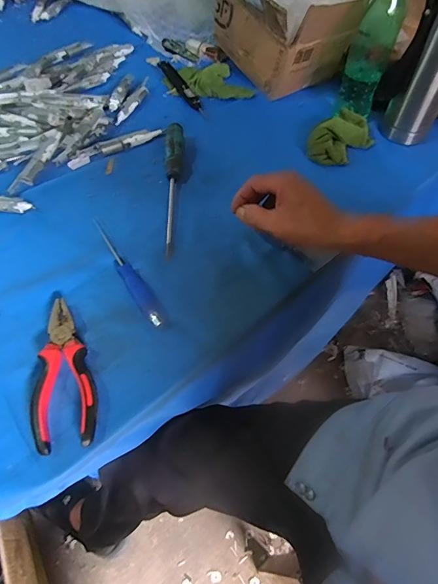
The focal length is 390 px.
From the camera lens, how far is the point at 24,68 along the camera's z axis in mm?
673

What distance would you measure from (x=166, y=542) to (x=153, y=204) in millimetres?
741

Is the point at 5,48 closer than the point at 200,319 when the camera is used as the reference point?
No

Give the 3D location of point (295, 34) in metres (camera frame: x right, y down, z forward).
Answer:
(0.117, -0.392, 0.586)

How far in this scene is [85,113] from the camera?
2.018 ft

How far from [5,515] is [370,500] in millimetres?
346

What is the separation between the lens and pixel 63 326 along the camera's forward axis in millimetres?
412

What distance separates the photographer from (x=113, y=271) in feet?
1.537

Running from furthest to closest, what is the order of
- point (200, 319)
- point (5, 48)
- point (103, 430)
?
point (5, 48) → point (200, 319) → point (103, 430)

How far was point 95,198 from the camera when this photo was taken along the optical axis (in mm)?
538

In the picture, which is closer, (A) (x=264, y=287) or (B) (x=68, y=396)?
(B) (x=68, y=396)

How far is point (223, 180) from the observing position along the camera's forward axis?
57.6 centimetres

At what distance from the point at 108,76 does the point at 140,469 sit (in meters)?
0.670

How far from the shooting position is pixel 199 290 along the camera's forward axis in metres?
0.458

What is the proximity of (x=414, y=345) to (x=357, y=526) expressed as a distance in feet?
2.719

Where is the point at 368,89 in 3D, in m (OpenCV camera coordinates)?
(0.233, -0.316, 0.602)

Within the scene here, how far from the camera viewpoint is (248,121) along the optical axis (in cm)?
64.9

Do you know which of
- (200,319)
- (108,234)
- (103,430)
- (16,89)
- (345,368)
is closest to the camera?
(103,430)

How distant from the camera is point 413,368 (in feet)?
3.475

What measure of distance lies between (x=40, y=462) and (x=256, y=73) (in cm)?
67.1

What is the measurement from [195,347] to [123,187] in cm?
27.1

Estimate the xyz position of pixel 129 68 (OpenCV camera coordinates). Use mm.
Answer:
(-169, -423, 730)
